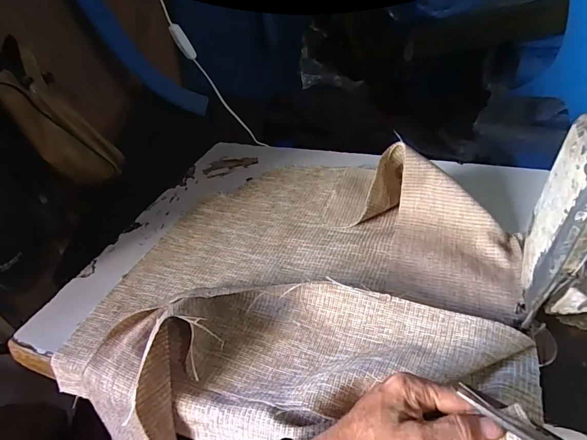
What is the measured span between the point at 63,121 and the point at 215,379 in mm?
472

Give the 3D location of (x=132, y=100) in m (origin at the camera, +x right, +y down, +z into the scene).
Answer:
(-0.461, -0.342, 1.067)

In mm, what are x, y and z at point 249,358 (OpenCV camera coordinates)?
(-49, 152, 409)

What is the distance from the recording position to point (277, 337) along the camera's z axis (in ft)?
1.397

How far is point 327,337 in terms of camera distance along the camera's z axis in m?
0.417

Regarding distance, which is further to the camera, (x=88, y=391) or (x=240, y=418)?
(x=88, y=391)

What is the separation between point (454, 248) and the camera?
49.7 cm

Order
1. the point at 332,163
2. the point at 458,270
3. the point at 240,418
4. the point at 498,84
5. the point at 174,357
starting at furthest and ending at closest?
the point at 498,84 → the point at 332,163 → the point at 458,270 → the point at 174,357 → the point at 240,418

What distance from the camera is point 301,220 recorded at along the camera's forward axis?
1.924 ft

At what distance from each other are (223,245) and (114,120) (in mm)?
664

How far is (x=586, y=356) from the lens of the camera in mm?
379

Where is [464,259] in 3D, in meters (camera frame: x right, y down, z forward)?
(0.221, 0.051, 0.481)

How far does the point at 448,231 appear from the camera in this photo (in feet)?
1.690

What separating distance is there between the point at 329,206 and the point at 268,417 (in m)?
0.344

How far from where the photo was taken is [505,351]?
36.9 centimetres

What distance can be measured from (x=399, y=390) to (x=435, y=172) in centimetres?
31.7

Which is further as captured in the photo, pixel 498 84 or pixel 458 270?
pixel 498 84

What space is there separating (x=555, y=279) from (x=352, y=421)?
19.7 centimetres

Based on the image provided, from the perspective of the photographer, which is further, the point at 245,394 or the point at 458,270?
the point at 458,270

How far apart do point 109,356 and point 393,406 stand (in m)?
0.319

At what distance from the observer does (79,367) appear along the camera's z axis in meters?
0.429

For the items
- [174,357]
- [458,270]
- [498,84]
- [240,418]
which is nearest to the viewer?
[240,418]

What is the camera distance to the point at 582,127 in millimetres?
264
